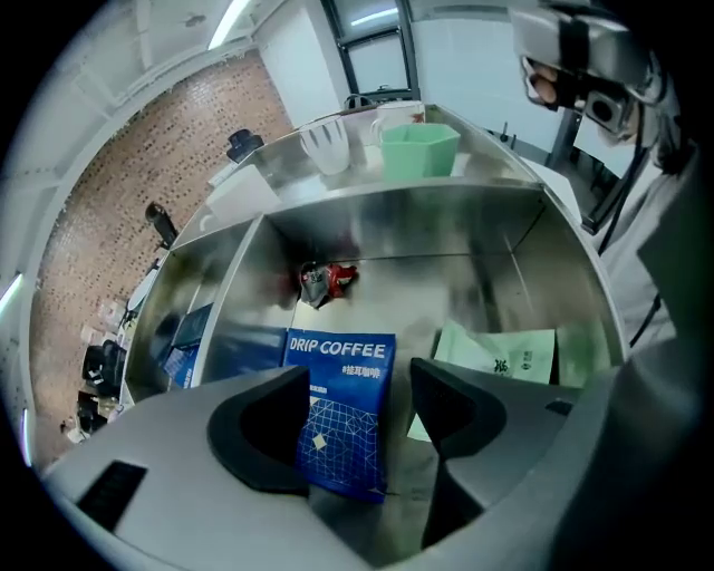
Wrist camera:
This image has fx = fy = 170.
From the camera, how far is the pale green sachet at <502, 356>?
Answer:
approximately 3.7 inches
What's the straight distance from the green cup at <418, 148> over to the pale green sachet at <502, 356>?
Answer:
approximately 6.4 inches
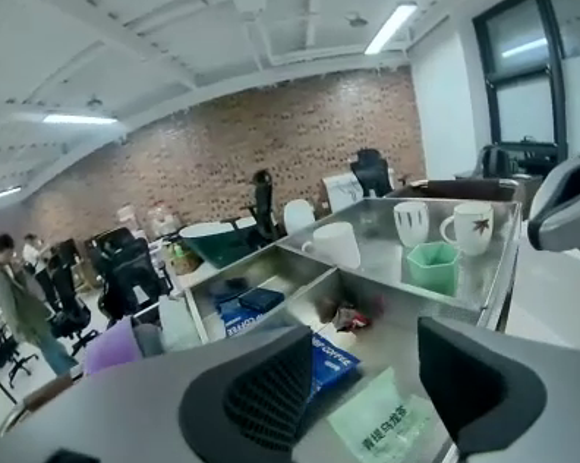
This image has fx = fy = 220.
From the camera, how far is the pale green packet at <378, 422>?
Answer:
approximately 6.7 inches
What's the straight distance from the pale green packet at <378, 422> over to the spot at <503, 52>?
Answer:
approximately 131.7 inches
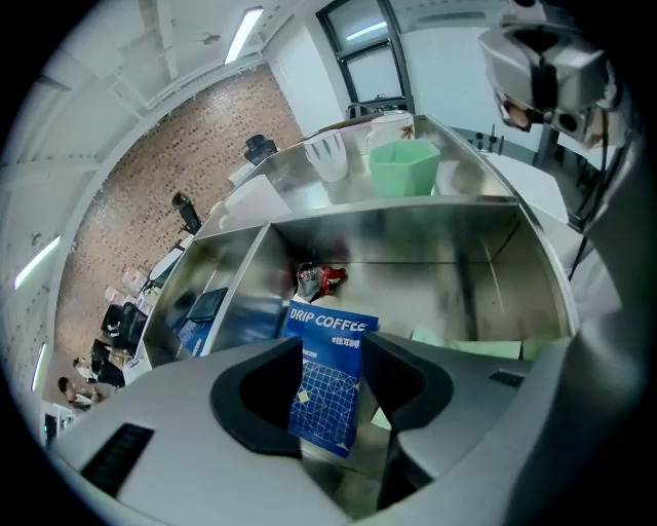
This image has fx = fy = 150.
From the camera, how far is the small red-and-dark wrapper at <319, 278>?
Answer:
approximately 6.6 inches
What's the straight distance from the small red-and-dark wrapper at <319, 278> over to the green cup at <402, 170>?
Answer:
approximately 5.2 inches
